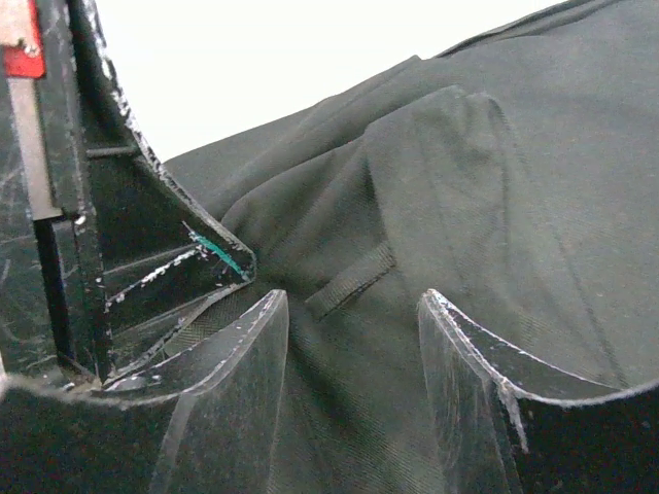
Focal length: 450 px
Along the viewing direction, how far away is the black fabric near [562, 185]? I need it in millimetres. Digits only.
171

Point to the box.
not in the image

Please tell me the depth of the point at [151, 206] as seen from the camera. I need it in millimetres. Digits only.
138

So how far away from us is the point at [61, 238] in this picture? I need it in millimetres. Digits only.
100

